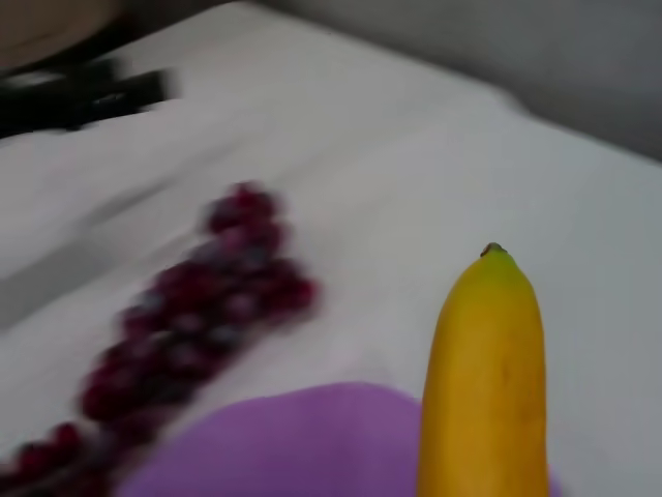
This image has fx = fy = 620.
<question>Point to the table, then give the depth in cm. If it isn't there, say N/A.</question>
<answer><414, 176>, 55 cm</answer>
<question>Locate the grapes and estimate the distance from the camera (cm). If it isn't there, say N/A.</question>
<answer><198, 322>, 38 cm</answer>
